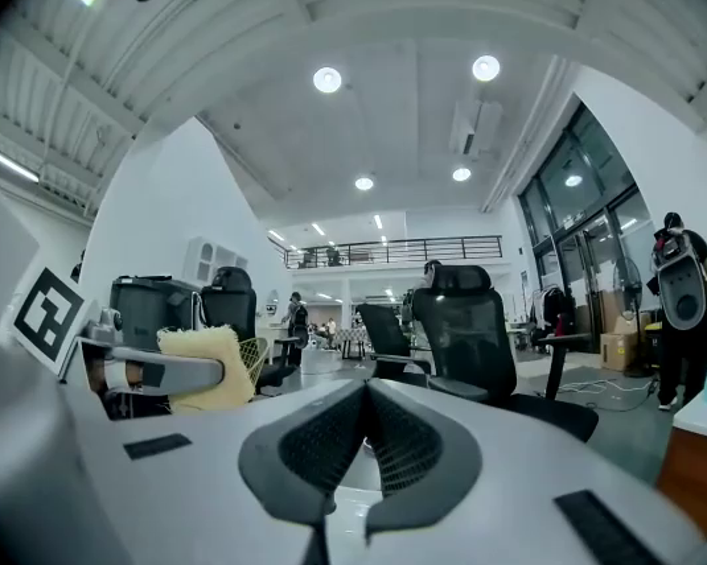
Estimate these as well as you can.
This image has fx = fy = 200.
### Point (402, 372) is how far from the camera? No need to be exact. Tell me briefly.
From the lens, point (402, 372) is about 1.4 m away.

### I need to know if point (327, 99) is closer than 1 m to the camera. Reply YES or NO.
NO

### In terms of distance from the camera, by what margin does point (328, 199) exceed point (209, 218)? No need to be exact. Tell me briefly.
Relative to point (209, 218), point (328, 199) is further back by 3.5 m.

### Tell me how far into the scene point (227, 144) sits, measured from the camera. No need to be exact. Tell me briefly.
The z-distance from the camera to point (227, 144) is 3.9 m.

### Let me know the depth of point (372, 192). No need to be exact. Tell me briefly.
Point (372, 192) sits 5.4 m from the camera.

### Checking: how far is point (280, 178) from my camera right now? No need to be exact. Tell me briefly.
From the lens, point (280, 178) is about 5.1 m away.

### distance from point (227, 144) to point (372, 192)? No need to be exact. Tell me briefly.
Measured in 3D, the distance from point (227, 144) to point (372, 192) is 4.0 m.

